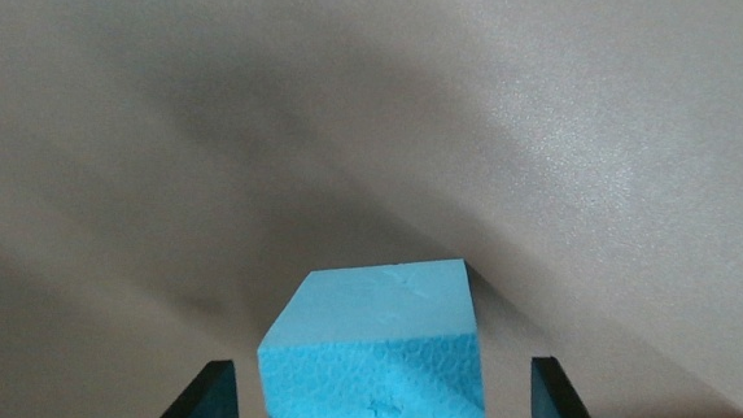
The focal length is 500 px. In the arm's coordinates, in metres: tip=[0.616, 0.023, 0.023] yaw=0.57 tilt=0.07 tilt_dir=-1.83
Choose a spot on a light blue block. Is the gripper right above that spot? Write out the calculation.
Light blue block: pixel (370, 366)
Going straight down, the gripper lands at: (384, 366)
Gap right in the image ≈ 0.000 m
Gap up in the image ≈ 0.018 m
Image right, in the arm's axes = (cos(yaw), sin(yaw)) = (cos(0.57), sin(0.57)) = (0.842, 0.540)
Image up, in the arm's axes = (-sin(yaw), cos(yaw)) = (-0.540, 0.842)
Move = gap right × image right + gap up × image up = 0.000 × (0.842, 0.540) + 0.018 × (-0.540, 0.842) = (-0.010, 0.015) m
Goal = tip + move = (0.616, 0.023) + (-0.010, 0.015) = (0.606, 0.038) m
Length of the move = √((-0.010)² + 0.015²) = 0.018 m
Lined up (within 0.02 m)? 0.018 < 0.02, so yes
